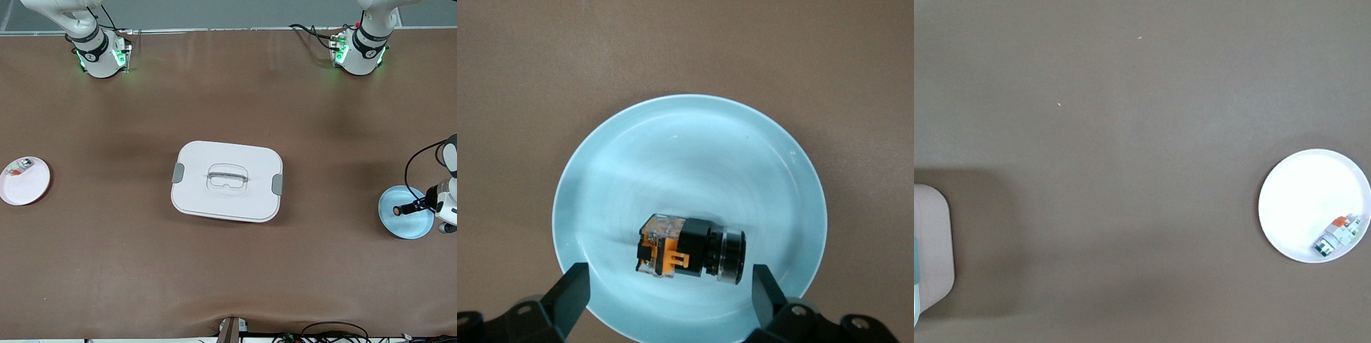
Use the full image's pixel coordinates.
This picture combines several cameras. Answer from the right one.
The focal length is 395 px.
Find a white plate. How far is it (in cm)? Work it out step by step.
Location: (1297, 202)
Opposite edges: (1315, 149), (1315, 263)
Size in the image = 263 − 149 = 114 px
True size ≈ 18.5 cm
Distance = focal length × true size / size in the image = 395 × 18.5 / 114 = 64.1 cm
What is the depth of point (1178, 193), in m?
0.650
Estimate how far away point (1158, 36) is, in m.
0.625
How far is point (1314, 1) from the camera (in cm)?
61.8
